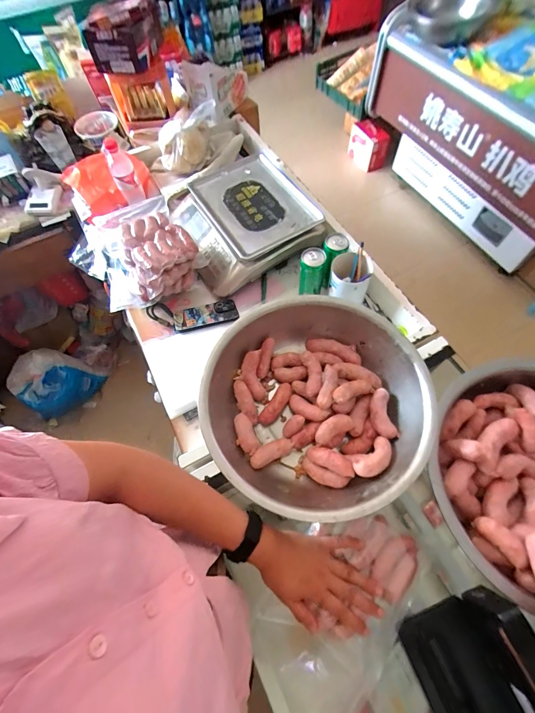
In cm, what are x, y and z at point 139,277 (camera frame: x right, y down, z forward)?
(-30.5, -18.9, 74.8)

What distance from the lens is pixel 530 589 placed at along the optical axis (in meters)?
0.414

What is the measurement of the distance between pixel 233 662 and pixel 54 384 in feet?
4.392

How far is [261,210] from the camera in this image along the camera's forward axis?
2.710 ft

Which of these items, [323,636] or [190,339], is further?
[190,339]

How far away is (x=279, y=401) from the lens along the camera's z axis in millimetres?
588

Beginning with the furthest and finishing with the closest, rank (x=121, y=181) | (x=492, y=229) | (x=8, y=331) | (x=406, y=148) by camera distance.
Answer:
(x=406, y=148), (x=492, y=229), (x=8, y=331), (x=121, y=181)

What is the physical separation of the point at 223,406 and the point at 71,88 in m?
1.296

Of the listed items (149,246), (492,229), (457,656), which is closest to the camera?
(457,656)

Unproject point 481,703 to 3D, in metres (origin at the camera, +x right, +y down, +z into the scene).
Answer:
(0.317, 0.513, 0.466)

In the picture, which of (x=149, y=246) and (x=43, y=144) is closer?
(x=149, y=246)

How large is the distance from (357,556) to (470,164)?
2.014 m

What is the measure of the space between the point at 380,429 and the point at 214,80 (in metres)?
1.133

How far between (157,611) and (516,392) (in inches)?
23.79

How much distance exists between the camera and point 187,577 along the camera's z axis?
1.022ft

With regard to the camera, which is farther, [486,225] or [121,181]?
[486,225]

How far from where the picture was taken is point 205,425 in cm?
49.7

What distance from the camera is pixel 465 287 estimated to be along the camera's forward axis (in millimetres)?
1920

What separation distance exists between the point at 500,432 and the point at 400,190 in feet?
7.462

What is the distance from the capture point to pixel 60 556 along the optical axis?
21.0 centimetres

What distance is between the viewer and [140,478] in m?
0.385

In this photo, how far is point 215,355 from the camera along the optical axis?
1.841 ft

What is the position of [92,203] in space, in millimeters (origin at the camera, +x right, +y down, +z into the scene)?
(-505, -443, 912)
